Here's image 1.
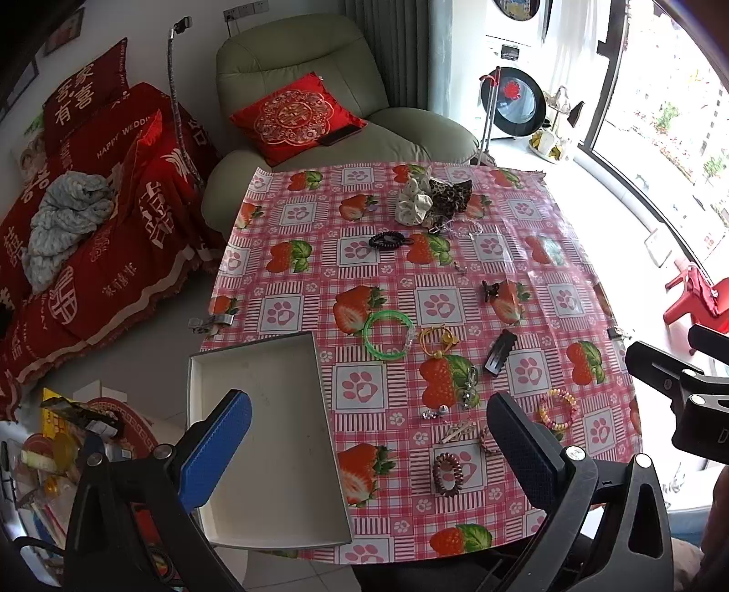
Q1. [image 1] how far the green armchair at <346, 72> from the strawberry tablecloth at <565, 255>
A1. In the real scene, the green armchair at <346, 72> and the strawberry tablecloth at <565, 255> are separated by 121.2 cm, point to point.

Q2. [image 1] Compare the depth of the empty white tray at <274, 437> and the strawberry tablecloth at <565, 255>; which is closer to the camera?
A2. In the depth comparison of the empty white tray at <274, 437> and the strawberry tablecloth at <565, 255>, the closer one is the empty white tray.

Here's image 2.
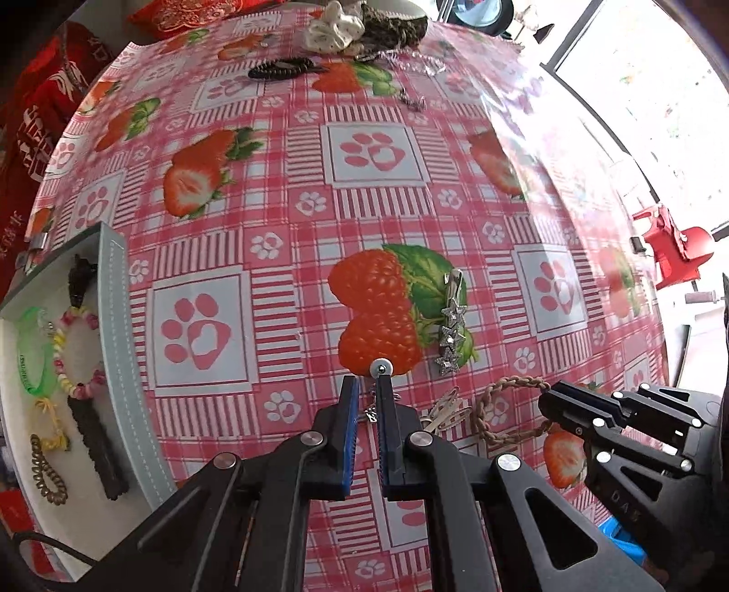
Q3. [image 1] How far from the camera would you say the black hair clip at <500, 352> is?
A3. The distance from the camera to the black hair clip at <500, 352> is 38.8 cm.

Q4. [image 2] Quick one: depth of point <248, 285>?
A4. The z-distance from the camera to point <248, 285> is 15.4 cm.

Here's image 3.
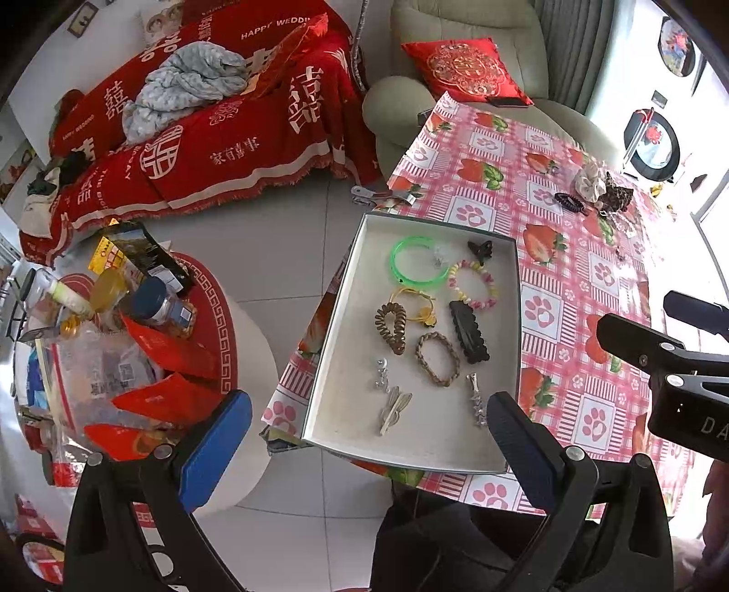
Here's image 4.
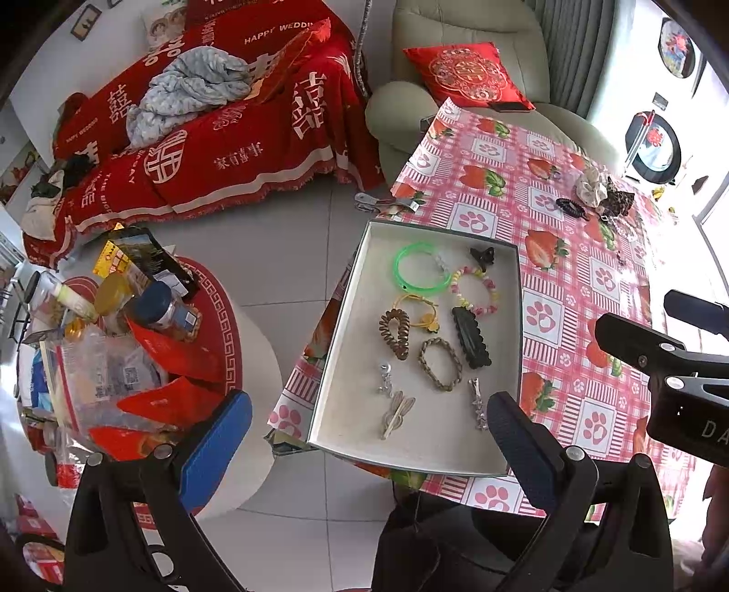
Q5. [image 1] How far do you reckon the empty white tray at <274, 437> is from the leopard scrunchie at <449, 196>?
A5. Going straight from the empty white tray at <274, 437> to the leopard scrunchie at <449, 196> covers 53.4 cm.

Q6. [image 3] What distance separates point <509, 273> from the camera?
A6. The distance from the camera to point <509, 273> is 33.9 cm.

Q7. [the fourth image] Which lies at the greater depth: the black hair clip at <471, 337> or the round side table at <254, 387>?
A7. Comparing the black hair clip at <471, 337> with the round side table at <254, 387>, the object at greater depth is the round side table.

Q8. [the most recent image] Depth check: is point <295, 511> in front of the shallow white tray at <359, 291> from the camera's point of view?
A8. No.

